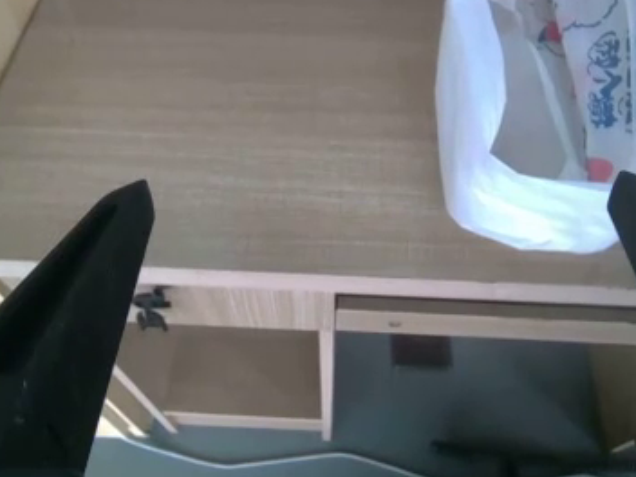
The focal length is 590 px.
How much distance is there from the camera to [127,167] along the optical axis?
506 mm

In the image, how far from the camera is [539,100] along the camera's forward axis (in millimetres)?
544

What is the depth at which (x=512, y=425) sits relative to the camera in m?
1.11

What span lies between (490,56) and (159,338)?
2.390 feet

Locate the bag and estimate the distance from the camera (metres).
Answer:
(561, 67), 0.556 metres

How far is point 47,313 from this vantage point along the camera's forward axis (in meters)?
0.09

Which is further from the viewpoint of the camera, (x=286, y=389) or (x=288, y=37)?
(x=286, y=389)

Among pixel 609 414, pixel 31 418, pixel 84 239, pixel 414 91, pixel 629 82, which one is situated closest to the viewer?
pixel 31 418

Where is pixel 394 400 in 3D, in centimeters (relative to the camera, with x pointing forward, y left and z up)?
(113.1, -14.3, -30.2)

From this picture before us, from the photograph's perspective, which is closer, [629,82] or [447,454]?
[629,82]

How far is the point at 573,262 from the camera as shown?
46.1 cm

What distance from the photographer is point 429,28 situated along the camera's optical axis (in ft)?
1.98

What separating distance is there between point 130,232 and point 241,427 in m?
1.05

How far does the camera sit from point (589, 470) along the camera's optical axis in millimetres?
1070

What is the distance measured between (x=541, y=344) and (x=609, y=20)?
788 mm

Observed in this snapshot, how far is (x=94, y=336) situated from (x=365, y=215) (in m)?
0.39

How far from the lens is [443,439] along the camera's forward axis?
43.20 inches

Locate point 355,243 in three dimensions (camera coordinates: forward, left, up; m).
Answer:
(0.468, -0.028, -0.004)
